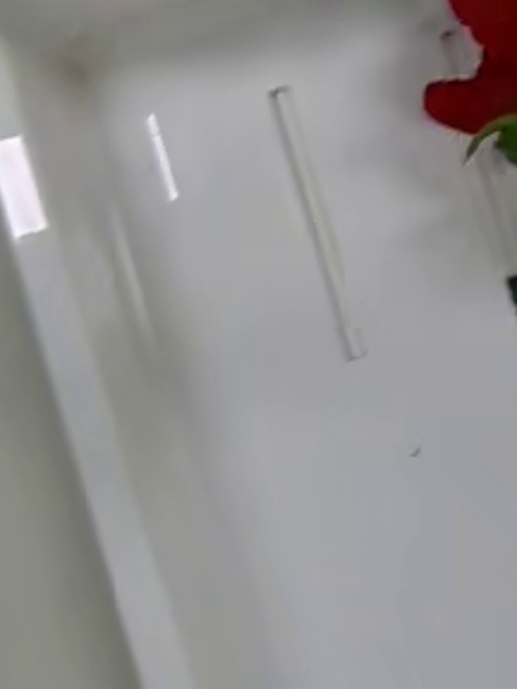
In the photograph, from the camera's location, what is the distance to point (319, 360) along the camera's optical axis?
246 millimetres

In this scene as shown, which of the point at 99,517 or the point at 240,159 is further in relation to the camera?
the point at 240,159

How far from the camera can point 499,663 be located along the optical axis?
0.229m

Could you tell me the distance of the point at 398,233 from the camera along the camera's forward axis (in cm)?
24.6

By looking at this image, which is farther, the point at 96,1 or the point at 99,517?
the point at 96,1

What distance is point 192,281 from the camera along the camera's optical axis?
0.255 metres

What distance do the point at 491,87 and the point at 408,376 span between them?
0.072m

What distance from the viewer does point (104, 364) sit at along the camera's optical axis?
22.9cm

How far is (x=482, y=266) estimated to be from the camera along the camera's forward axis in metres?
0.241

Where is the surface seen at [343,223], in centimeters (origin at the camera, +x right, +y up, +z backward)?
(2.2, 3.1, -24.9)

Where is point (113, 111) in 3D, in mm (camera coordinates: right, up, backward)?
(-37, 60, -265)

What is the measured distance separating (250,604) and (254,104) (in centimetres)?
13.0

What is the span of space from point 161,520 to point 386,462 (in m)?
0.059

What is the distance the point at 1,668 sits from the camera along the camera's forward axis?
0.268 metres

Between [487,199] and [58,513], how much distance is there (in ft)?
0.475

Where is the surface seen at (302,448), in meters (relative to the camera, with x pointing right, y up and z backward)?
(0.012, -0.027, -0.244)

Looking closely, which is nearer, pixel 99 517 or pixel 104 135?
pixel 99 517

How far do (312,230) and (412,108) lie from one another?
1.59 inches

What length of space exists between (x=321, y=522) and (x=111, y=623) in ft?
0.228

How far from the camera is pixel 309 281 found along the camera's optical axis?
24.9cm

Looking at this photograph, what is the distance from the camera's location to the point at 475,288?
0.790 feet
